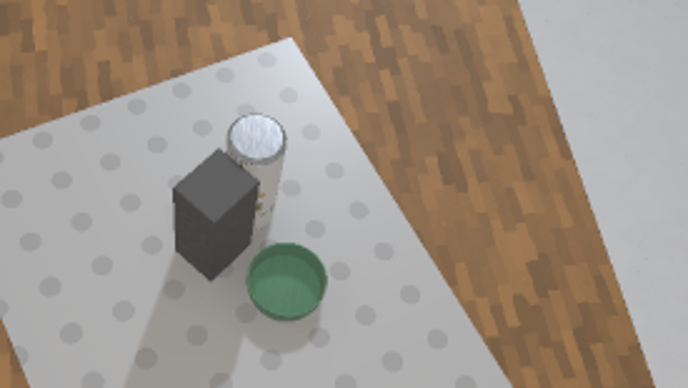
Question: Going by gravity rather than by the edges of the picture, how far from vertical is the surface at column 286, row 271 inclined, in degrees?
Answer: roughly 89°

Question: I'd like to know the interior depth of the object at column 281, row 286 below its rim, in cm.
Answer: roughly 2.2 centimeters

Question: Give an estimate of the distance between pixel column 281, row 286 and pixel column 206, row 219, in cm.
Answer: roughly 14.1 centimeters

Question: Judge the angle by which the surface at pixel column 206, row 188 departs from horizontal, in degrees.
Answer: roughly 0°

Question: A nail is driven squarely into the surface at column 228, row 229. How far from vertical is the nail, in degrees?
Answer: roughly 89°

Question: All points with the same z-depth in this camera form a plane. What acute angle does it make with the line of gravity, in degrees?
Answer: roughly 59°

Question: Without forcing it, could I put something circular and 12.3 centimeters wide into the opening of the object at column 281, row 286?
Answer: nope

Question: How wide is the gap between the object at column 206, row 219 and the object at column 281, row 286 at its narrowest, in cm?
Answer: roughly 1.7 centimeters

